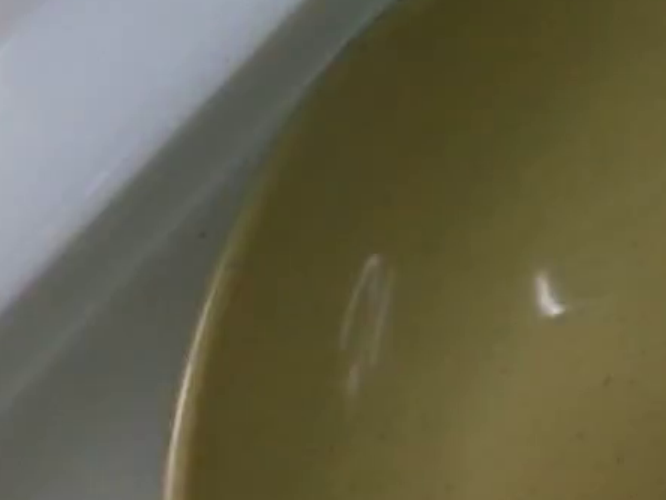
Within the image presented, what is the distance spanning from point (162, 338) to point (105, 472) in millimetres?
27

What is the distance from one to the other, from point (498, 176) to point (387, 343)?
3.6cm

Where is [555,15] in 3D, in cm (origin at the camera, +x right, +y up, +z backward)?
(3.6, 3.9, -22.0)

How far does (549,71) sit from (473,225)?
3.1cm

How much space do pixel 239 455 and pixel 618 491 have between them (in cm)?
9.9

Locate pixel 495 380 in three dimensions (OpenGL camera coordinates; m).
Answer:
(0.031, -0.025, -0.255)

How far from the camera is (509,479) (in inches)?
10.14

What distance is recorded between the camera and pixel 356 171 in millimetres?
209

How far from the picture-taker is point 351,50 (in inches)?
7.66

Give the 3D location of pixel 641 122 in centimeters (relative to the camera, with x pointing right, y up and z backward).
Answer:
(5.8, 2.4, -25.0)

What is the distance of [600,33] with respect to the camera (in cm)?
22.9

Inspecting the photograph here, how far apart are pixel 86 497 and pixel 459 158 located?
100 mm

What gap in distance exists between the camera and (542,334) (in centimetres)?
26.0

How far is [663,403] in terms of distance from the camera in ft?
0.884

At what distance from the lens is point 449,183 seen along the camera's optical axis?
23.0cm

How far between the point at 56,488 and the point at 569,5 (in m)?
0.133

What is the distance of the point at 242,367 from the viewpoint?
196 mm

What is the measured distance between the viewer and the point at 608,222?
25.9 cm
